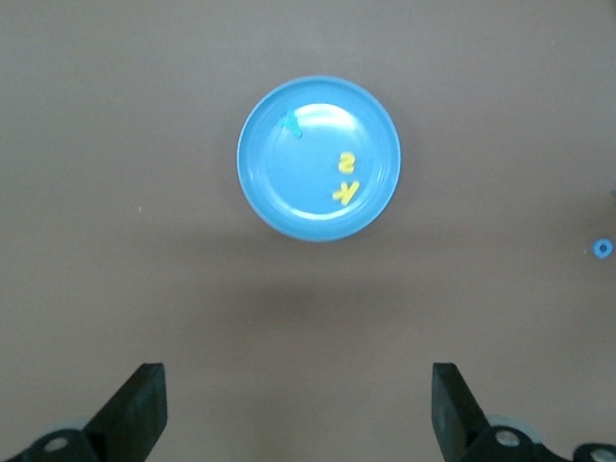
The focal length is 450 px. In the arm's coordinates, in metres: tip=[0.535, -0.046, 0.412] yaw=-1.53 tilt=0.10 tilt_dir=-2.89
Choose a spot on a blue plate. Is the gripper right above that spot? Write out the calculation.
Blue plate: at (319, 147)
Where the gripper would land: (313, 191)
Gap right in the picture ≈ 0.007 m
Gap up in the picture ≈ 0.055 m
Picture right, in the arm's axes = (cos(yaw), sin(yaw)) = (cos(-1.53), sin(-1.53)) = (0.041, -0.999)
Picture up, in the arm's axes = (-sin(yaw), cos(yaw)) = (0.999, 0.041)
Move = gap right × picture right + gap up × picture up = 0.007 × (0.041, -0.999) + 0.055 × (0.999, 0.041) = (0.055, -0.005) m
New position = tip + move = (0.535, -0.046) + (0.055, -0.005) = (0.590, -0.051) m
Distance to move = √(0.055² + (-0.005)²) = 0.055 m
Lined up (within 0.02 m)? 0.055 ≥ 0.02, so no
